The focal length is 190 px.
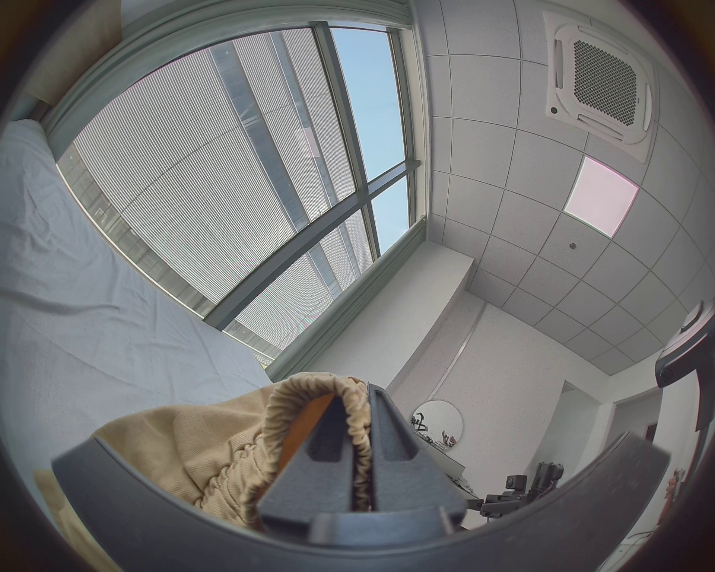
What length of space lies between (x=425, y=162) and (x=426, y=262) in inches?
51.30

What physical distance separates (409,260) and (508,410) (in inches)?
99.05

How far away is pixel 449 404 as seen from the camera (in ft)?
6.975

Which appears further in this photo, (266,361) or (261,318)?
(266,361)

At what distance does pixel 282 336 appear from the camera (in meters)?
1.671

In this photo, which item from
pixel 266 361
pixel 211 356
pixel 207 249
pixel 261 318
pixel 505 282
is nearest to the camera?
pixel 211 356

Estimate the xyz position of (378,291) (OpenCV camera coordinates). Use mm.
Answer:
(281, 72, 2411)

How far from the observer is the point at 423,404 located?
219.8cm

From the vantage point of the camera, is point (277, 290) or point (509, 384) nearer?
point (277, 290)

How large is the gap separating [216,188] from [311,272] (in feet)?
3.162

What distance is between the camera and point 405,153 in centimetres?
197.8

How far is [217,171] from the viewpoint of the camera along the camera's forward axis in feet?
2.699

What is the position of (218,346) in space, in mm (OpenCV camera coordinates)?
(-786, 341, 923)

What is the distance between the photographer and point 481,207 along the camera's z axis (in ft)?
6.074

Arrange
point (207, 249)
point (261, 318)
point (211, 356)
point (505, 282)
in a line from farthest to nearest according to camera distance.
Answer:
point (505, 282) → point (261, 318) → point (207, 249) → point (211, 356)

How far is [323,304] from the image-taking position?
194.5cm

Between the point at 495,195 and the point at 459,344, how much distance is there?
6.638 feet

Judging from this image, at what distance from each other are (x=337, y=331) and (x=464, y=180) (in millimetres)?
2162

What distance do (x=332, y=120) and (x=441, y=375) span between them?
3058mm

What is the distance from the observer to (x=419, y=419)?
6.871 feet

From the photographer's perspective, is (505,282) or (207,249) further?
(505,282)

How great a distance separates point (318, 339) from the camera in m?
1.860

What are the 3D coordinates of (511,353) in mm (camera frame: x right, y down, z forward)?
(2282, 996, 2279)
